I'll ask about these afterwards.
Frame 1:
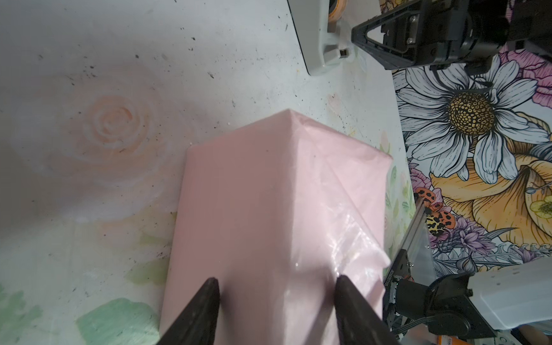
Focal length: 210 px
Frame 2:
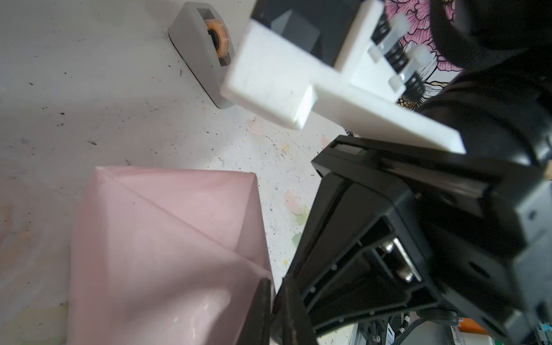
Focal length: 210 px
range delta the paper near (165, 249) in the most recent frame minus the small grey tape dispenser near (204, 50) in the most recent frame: -18.1 cm
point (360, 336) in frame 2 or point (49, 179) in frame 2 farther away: Point (360, 336) in frame 2
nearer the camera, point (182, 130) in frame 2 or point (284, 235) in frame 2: Point (182, 130) in frame 2
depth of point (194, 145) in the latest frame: 26.0 cm
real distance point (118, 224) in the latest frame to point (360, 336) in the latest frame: 41.2 cm
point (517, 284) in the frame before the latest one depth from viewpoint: 29.9 cm
